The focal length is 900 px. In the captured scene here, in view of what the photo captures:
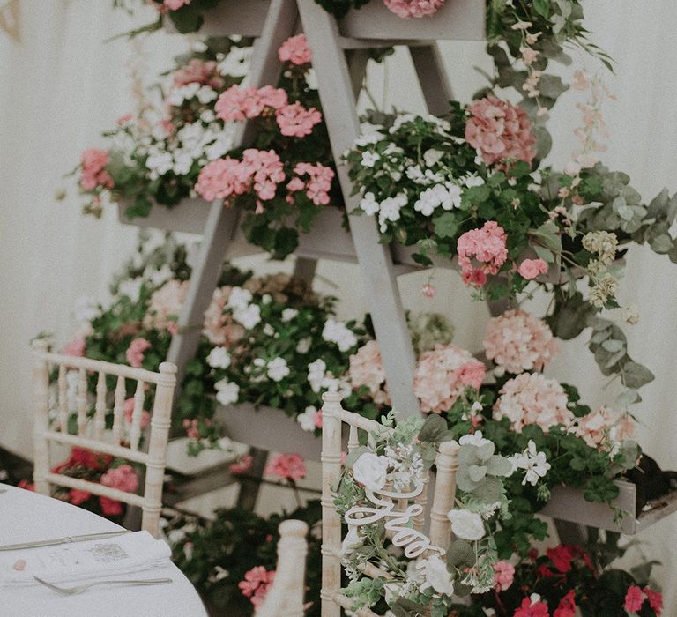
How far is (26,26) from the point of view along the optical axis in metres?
3.30

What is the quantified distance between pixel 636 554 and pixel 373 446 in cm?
144

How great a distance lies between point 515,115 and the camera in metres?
2.04

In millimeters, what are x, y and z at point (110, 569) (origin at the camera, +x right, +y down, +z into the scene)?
(-348, 399, 1372)

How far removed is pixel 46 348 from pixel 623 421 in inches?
50.9

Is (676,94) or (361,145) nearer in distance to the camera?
(361,145)

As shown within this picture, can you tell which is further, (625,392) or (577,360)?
(577,360)

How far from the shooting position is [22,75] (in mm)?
3336

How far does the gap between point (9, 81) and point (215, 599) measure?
2067mm

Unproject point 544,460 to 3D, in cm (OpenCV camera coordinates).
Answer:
(41, 31, 181)

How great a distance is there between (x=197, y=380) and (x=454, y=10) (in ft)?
3.57

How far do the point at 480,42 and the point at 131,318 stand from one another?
4.31 feet

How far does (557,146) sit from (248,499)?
1.44 metres

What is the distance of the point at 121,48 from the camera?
129 inches

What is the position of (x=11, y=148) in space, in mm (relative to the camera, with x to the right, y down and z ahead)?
(-1230, -601, 3379)

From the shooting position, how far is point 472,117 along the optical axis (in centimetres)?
204

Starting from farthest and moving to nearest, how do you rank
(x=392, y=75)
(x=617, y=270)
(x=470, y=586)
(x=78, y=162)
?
(x=78, y=162) → (x=392, y=75) → (x=617, y=270) → (x=470, y=586)

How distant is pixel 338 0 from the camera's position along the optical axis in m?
1.95

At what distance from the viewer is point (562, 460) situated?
1869 mm

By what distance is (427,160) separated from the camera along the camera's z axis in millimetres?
1996

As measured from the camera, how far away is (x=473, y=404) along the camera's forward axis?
6.36ft

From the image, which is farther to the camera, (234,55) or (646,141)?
(234,55)

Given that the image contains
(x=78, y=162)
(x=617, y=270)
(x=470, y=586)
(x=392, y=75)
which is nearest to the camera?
(x=470, y=586)
